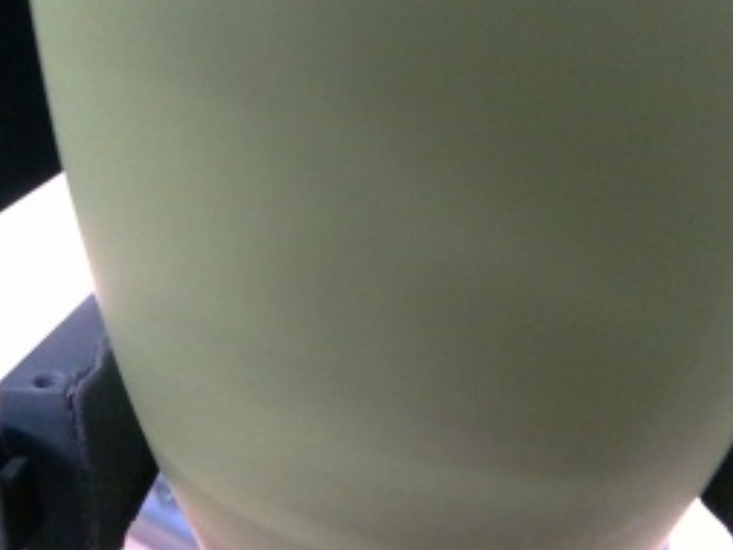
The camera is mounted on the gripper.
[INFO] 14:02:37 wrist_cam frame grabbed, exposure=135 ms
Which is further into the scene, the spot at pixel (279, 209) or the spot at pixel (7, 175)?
The spot at pixel (7, 175).
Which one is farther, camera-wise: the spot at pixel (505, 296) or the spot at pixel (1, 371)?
The spot at pixel (1, 371).
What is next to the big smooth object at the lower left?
A dark part with a small hole
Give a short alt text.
A blurry close-up of a smooth, rounded object with a dark mechanical part beside it.
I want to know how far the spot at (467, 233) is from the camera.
Roughly 44 millimetres.
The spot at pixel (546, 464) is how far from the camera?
Roughly 57 millimetres.
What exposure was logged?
135 ms
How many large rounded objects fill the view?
One
